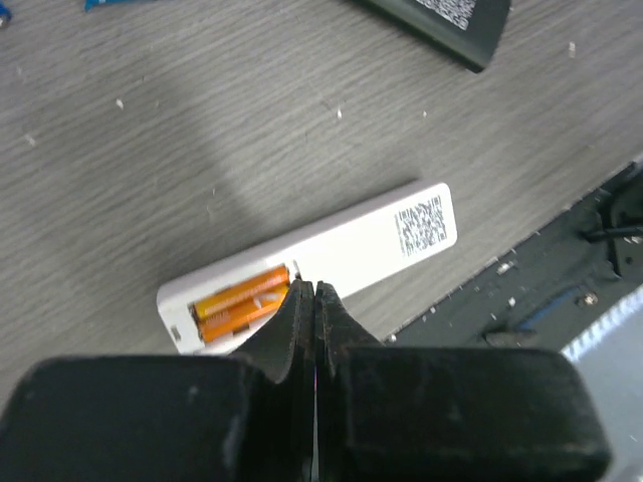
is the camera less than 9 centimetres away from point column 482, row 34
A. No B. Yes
A
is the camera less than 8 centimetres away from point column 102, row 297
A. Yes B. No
B
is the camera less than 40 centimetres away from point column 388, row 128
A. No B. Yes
B
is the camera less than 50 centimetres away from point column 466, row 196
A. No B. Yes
B
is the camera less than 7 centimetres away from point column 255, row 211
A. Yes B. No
B
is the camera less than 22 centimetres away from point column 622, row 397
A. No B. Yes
A
